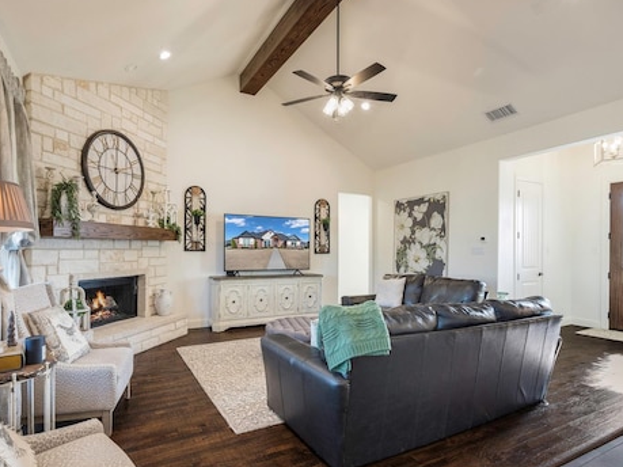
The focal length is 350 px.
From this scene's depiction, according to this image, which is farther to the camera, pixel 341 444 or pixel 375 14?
pixel 375 14

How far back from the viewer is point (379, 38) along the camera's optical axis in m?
4.51

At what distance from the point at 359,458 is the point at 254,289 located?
12.3 feet

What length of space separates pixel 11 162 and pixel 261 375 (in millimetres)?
2718

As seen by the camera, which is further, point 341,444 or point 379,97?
point 379,97

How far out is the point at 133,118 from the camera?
448 cm

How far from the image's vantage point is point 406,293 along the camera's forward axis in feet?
16.7

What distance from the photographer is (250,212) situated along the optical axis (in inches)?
234

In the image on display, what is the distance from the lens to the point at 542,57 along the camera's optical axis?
406 cm

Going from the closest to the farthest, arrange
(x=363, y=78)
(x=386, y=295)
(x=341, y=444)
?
(x=341, y=444) → (x=363, y=78) → (x=386, y=295)

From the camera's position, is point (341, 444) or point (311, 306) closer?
point (341, 444)

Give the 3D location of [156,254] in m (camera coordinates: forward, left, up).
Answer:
(4.82, 2.24, -0.31)

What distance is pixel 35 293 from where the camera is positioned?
2441 mm

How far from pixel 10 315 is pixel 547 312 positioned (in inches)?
150

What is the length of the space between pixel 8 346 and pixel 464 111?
5548 millimetres

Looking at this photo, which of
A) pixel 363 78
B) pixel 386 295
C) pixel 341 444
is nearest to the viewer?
pixel 341 444

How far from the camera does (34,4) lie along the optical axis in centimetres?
255

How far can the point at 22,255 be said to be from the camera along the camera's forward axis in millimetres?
2925

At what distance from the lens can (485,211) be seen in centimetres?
543

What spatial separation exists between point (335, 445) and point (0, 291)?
7.86 ft

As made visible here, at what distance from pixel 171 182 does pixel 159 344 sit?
2369mm

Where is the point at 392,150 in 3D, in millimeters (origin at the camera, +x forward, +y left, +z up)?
(6553, -1413, 1480)

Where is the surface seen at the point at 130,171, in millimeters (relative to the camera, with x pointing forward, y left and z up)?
(4366, 2357, 793)
